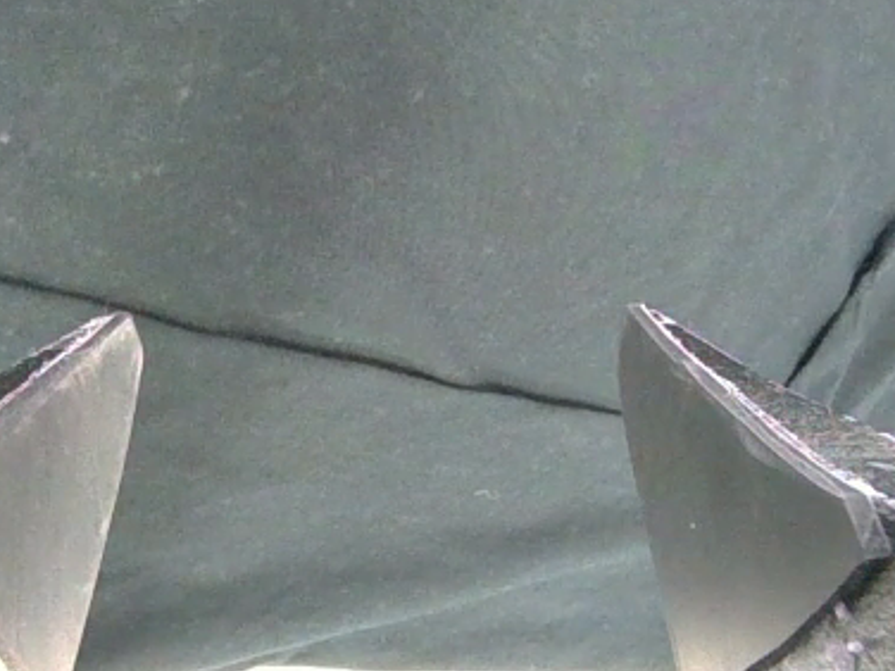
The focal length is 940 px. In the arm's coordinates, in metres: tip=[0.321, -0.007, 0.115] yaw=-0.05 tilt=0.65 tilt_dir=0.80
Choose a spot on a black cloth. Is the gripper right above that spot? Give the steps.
Black cloth: pixel (365, 13)
Spot straight below the gripper: (189, 143)
Error right in the picture ≈ 0.050 m
Error up in the picture ≈ 0.029 m
Picture right, in the arm's axes = (cos(yaw), sin(yaw)) = (cos(-0.05), sin(-0.05)) = (0.999, -0.050)
Picture up, in the arm's axes = (-sin(yaw), cos(yaw)) = (0.050, 0.999)
Move = error right × picture right + error up × picture up = 0.050 × (0.999, -0.050) + 0.029 × (0.050, 0.999) = (0.051, 0.026) m
New position = tip + move = (0.321, -0.007) + (0.051, 0.026) = (0.372, 0.019) m
Distance to move = √(0.051² + 0.026²) = 0.057 m
Lined up (within 0.02 m)? 0.057 ≥ 0.02, so no
